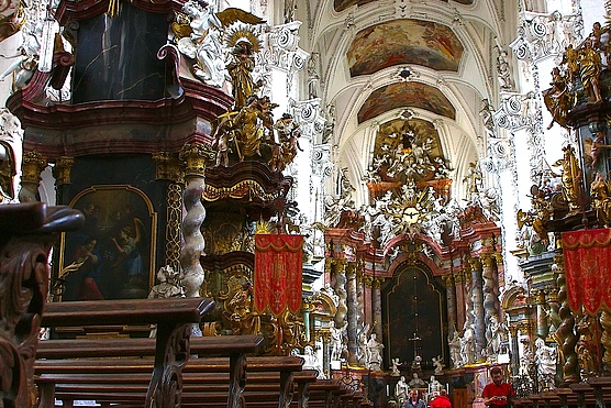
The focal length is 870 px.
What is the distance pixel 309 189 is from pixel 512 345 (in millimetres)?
6955

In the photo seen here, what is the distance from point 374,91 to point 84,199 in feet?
70.5

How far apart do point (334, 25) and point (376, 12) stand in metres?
1.47

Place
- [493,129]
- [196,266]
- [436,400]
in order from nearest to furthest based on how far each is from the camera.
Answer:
[196,266] → [436,400] → [493,129]

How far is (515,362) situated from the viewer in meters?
23.2

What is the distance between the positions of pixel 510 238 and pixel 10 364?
23119mm

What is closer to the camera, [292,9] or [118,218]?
[118,218]

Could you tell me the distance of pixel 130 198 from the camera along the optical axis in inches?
414

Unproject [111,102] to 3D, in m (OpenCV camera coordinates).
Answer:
(-2.35, -1.23, 10.71)

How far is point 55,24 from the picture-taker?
12.0 metres

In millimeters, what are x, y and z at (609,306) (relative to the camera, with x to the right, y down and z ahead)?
(3905, 1314, 11143)

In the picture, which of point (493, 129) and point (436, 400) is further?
point (493, 129)

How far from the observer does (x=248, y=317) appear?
12.5 metres

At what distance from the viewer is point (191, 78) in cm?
1078

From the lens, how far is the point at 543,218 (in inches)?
600

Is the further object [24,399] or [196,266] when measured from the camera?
[196,266]

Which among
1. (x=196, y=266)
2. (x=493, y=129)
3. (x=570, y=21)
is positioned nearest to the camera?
(x=196, y=266)

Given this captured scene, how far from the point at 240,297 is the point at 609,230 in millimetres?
5264

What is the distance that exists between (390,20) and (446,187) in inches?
334

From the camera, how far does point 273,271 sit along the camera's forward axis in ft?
38.8

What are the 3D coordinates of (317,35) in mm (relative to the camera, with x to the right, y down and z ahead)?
(334, -4844, 25042)

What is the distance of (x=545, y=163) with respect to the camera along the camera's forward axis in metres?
19.1

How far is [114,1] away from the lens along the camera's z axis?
441 inches
